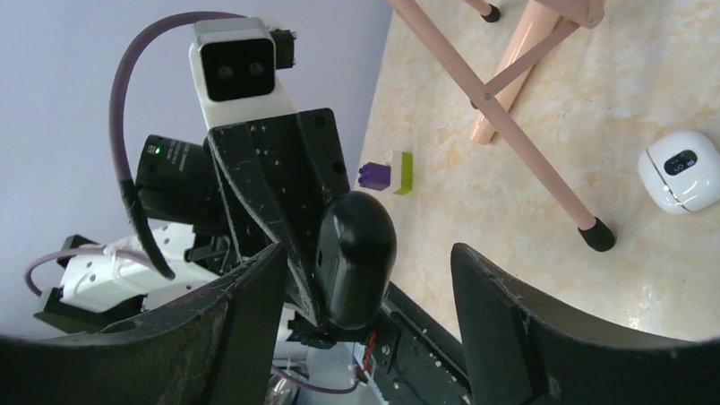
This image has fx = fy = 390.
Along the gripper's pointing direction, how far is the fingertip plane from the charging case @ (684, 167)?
~9.1 cm

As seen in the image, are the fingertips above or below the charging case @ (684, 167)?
below

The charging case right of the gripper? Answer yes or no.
yes

